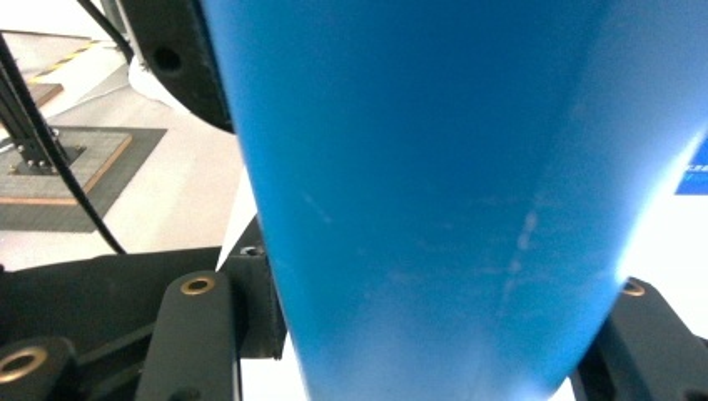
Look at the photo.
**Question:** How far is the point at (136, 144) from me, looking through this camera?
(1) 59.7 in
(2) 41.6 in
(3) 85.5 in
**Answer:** 1

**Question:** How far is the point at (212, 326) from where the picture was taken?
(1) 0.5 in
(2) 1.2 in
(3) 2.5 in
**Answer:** 3

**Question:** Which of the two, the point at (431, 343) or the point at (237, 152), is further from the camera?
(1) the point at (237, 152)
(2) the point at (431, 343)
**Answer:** 1

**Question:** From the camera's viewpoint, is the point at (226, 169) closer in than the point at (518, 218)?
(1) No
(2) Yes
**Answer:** 1

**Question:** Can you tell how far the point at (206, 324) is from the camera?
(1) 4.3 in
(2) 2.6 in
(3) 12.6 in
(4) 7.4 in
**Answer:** 2

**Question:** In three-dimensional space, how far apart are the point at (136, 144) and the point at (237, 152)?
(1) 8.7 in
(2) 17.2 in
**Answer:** 2

